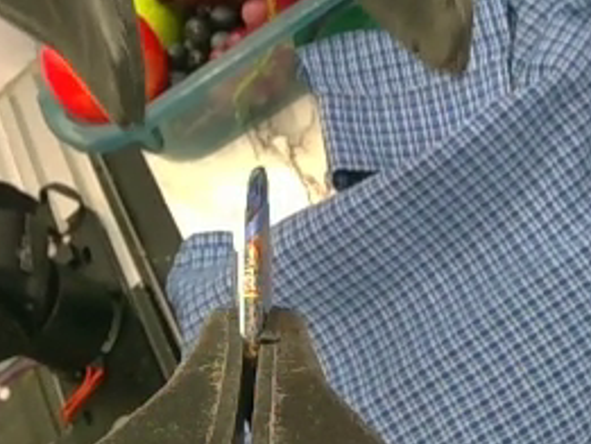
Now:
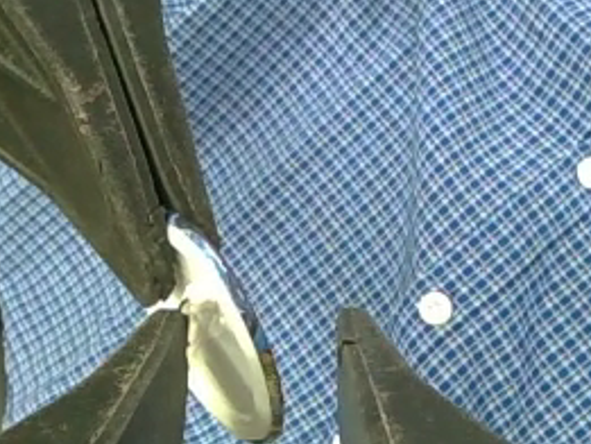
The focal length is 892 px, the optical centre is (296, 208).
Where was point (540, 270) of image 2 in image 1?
out of view
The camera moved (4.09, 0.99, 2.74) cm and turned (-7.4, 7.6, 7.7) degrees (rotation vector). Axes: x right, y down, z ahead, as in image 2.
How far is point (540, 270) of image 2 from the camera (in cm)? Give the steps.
In image 1: out of view, so can't triangulate
Depth ≈ 36.2 cm
